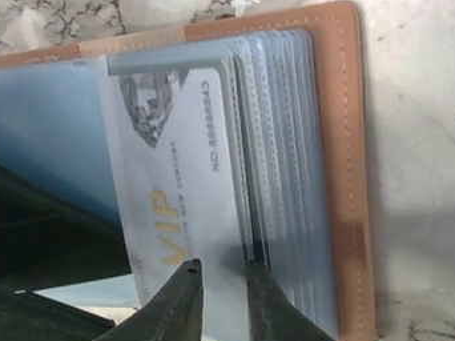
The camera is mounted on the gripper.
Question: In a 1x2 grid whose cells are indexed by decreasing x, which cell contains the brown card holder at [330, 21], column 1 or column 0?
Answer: Column 0

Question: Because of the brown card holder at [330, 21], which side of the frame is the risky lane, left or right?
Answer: Right

